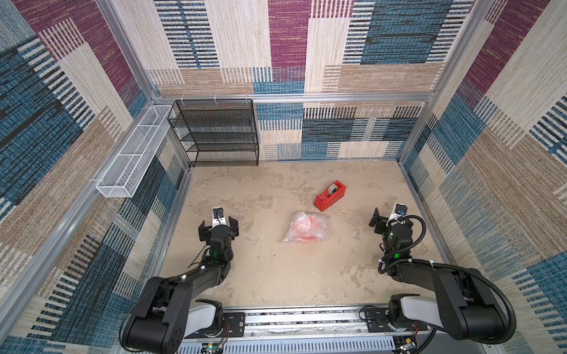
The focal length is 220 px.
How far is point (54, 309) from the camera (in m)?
0.55
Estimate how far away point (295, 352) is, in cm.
70.9
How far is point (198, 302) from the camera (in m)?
0.63
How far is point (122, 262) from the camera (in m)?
0.78
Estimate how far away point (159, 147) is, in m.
0.83
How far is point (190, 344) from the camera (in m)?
0.72
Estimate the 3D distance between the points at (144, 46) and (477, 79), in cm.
117.1
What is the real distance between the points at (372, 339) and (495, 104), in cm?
83.8
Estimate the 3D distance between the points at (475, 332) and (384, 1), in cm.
90.7
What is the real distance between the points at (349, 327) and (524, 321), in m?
0.49
